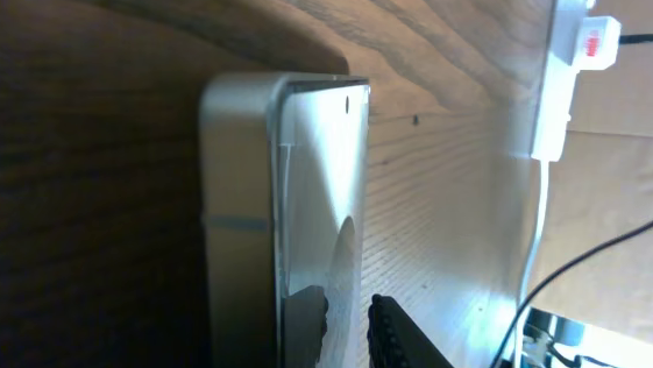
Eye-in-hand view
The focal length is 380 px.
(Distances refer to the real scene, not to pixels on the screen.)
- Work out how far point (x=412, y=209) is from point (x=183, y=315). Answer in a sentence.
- The straight-line distance between point (x=412, y=209) and point (x=183, y=315) is 112 mm.
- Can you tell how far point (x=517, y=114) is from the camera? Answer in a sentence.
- The distance from the camera to point (x=517, y=114) is 326 mm.
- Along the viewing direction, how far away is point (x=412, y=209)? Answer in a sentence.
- Looking through the camera, point (x=412, y=209) is about 165 mm away.
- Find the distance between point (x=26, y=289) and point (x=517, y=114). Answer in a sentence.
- The segment joining point (x=26, y=289) and point (x=517, y=114) has a length of 352 mm.
